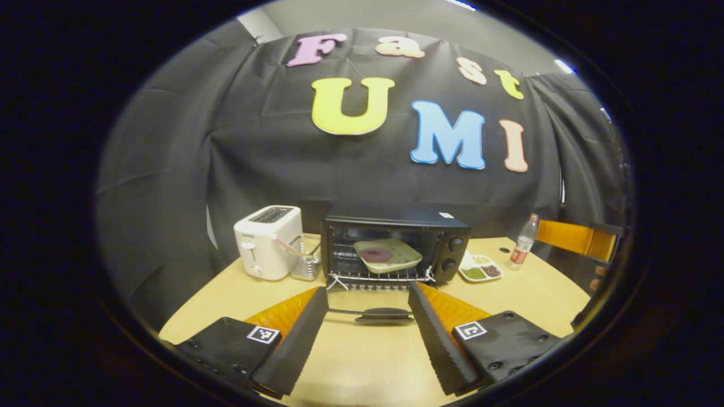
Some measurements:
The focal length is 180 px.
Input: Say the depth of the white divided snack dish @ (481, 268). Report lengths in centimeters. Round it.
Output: 47 centimeters.
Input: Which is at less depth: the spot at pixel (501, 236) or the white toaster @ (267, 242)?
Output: The white toaster @ (267, 242).
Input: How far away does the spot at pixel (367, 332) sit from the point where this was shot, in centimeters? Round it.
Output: 28 centimeters.
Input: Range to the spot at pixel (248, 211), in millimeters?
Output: 726 millimeters.
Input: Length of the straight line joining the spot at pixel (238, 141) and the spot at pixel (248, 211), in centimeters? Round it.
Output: 37 centimeters.
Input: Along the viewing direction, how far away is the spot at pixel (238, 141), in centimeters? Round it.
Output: 63 centimeters.
